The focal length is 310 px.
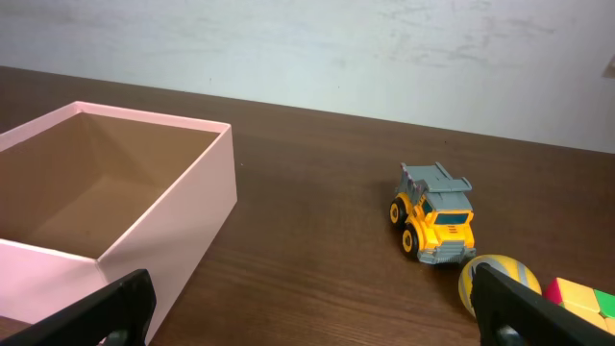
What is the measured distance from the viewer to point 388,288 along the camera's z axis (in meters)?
0.29

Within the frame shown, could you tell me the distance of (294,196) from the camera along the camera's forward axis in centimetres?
39.3

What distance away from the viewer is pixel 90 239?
1.038 feet

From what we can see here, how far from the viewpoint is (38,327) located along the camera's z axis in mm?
64

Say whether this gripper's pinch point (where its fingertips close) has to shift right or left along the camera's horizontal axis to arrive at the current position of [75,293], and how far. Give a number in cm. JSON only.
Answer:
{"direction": "left", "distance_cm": 14.3}

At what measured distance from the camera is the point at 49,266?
182 millimetres

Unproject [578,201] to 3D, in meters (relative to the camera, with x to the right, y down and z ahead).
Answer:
(0.373, 0.040, 0.420)

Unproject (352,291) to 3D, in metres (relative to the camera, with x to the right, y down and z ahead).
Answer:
(0.043, 0.109, 0.284)

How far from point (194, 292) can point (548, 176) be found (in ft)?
1.69

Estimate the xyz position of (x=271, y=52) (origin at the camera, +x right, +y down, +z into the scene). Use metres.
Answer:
(-0.063, -0.225, 0.587)

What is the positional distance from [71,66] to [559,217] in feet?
3.15

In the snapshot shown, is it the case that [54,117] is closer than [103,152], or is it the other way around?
[54,117]

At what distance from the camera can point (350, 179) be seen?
1.420 feet

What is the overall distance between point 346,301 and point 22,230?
1.073 ft

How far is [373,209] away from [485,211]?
14.3 cm

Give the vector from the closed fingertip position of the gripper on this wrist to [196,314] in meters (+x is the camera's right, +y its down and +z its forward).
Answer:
(-0.090, 0.084, 0.162)

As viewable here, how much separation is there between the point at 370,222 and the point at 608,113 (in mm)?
482

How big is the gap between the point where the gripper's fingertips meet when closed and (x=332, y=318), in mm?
189

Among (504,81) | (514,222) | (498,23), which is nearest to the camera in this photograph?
(514,222)

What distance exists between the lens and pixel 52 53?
699 millimetres

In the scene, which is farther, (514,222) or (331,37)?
(331,37)

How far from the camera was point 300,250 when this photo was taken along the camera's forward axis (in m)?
0.32

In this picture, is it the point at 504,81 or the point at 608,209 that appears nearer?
the point at 608,209

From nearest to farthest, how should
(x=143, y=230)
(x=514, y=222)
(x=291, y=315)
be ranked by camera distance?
(x=143, y=230) → (x=291, y=315) → (x=514, y=222)

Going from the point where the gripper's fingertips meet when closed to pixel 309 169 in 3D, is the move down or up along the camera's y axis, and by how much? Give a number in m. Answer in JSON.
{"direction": "up", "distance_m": 0.038}

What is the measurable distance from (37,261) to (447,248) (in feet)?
1.00

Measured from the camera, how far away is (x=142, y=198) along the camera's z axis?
0.37 metres
